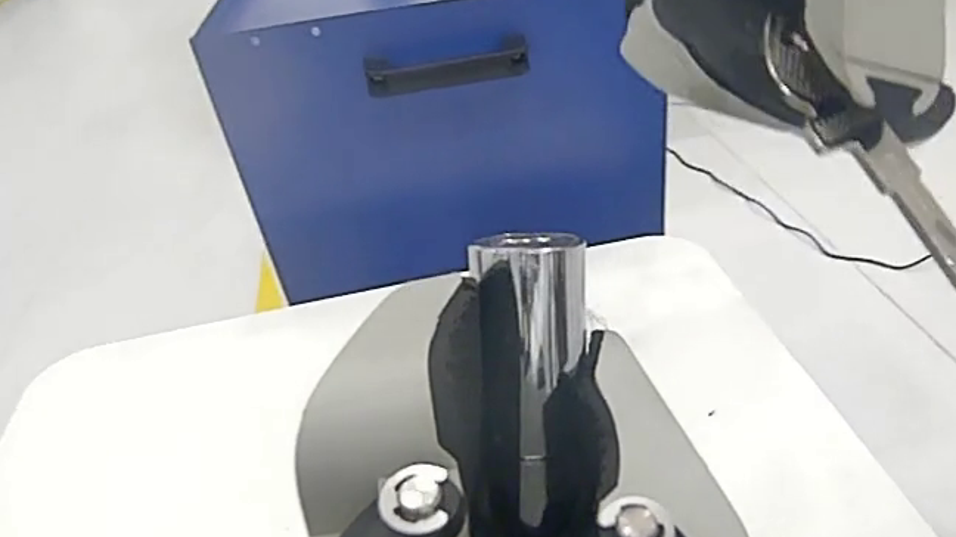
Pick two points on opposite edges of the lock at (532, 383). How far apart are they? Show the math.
Physical size: about 4.5 cm
Edge pixels: (526, 235), (539, 518)
Size in pixels = sqrt((539 - 526)^2 + (518 - 235)^2) = 283 px
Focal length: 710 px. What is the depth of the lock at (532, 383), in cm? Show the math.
Depth = focal length * physical size / size in pixels = 710 * 4.5 / 283 = 11.3 cm
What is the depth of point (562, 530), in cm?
11.1
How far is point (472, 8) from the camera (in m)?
0.587
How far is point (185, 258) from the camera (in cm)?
191.5
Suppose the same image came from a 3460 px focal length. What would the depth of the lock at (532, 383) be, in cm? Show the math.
Depth = focal length * physical size / size in pixels = 3460 * 4.5 / 283 = 55.0 cm
